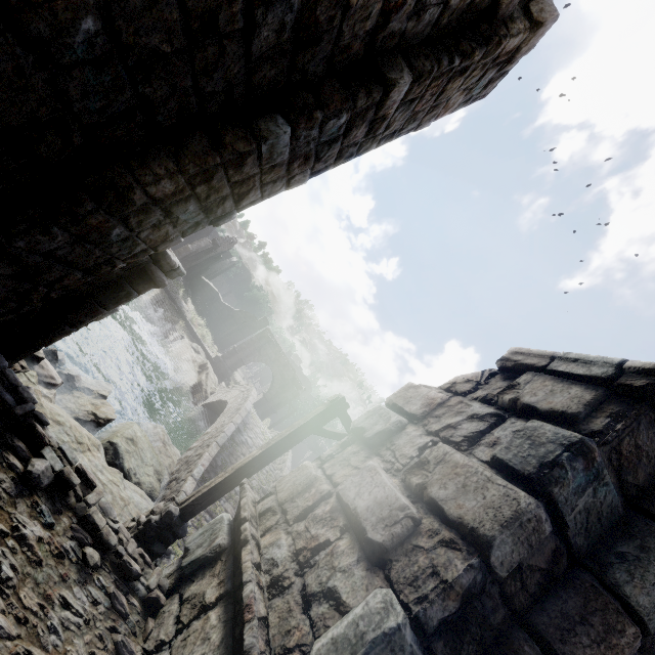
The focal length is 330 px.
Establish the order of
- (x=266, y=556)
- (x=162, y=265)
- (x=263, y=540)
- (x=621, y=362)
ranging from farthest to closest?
(x=162, y=265)
(x=263, y=540)
(x=266, y=556)
(x=621, y=362)

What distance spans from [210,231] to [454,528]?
1727 inches

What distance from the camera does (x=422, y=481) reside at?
9.78ft

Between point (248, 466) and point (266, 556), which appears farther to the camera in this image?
point (248, 466)

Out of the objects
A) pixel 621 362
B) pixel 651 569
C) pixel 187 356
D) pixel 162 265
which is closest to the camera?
pixel 651 569

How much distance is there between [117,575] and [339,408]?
408cm

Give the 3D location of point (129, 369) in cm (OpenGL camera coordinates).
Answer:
(-1073, -230, -1775)

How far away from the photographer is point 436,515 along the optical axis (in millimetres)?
2664

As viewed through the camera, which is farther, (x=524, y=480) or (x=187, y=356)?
(x=187, y=356)

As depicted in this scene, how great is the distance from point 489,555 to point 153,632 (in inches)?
127

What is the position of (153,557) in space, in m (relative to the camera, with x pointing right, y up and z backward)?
(-2.93, -3.86, -5.50)

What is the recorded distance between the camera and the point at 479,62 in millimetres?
3855

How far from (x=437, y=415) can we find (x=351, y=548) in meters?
1.77

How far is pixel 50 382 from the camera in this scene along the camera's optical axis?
811 centimetres

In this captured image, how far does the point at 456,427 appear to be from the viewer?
352 centimetres

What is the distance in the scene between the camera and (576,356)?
330 centimetres

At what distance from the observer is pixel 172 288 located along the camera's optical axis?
31750 millimetres

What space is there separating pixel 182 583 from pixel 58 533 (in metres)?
1.40

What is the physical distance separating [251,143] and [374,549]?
142 inches

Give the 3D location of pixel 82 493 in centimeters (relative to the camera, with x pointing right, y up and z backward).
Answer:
(-246, -167, -329)

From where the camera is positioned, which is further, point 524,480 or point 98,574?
point 98,574

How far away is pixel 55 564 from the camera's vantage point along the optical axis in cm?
274

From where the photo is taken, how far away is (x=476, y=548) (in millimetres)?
2256
